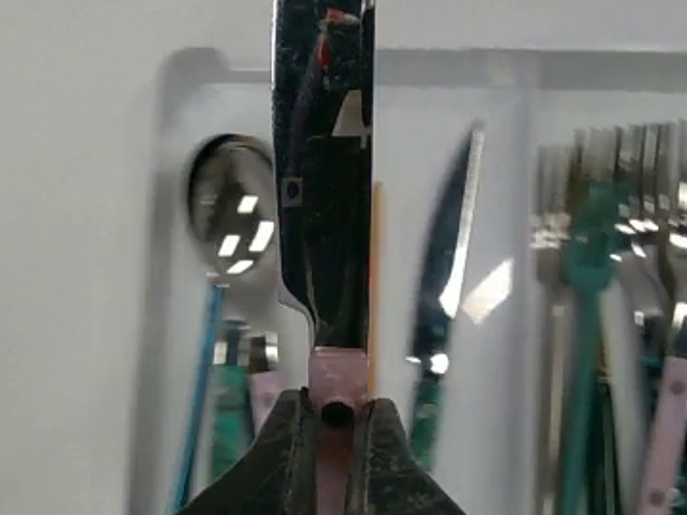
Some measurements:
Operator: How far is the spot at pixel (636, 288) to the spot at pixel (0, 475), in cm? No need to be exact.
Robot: 29
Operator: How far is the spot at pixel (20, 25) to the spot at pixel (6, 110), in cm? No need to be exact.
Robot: 4
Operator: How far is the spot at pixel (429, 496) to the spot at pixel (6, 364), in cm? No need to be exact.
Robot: 31
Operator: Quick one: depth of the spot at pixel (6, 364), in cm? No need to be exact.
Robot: 35
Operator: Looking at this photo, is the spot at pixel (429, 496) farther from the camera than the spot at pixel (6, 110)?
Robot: no
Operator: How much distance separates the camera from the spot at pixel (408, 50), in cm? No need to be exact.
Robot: 33
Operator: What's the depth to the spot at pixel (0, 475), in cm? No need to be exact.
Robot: 34
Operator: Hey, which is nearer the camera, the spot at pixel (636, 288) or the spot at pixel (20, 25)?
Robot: spot at pixel (636, 288)
